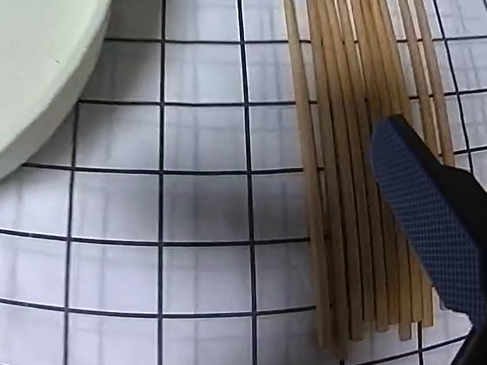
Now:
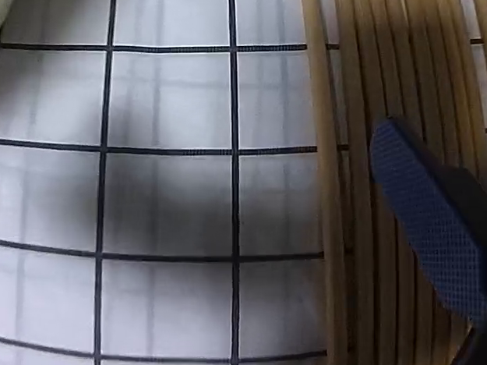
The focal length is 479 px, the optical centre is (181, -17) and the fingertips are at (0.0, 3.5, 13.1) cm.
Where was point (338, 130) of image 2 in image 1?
[317, 158]
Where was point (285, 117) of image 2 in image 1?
[281, 149]
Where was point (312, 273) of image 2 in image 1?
[303, 251]
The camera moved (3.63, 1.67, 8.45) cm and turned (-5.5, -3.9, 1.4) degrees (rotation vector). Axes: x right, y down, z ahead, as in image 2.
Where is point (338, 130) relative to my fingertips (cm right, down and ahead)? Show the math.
Same point in image 1: (317, 158)
Lens distortion: too large to triangulate
Estimated depth ≈ 16.5 cm
Right of the camera ≈ 5.8 cm
Down from the camera ≈ 5.4 cm
Offset = (right, down, depth) - fingertips = (5.8, 5.4, 16.5) - (0.0, 3.5, 13.1) = (5.8, 1.9, 3.4) cm
If I closed now, would that point be between the fingertips? no
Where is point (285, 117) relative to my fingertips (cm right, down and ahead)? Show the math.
Same point in image 1: (281, 149)
Lens distortion: too large to triangulate
Estimated depth ≈ 16.9 cm
Right of the camera ≈ 3.9 cm
Down from the camera ≈ 4.9 cm
Offset = (right, down, depth) - fingertips = (3.9, 4.9, 16.9) - (0.0, 3.5, 13.1) = (3.9, 1.4, 3.8) cm
If I closed now, would that point be between the fingertips? no
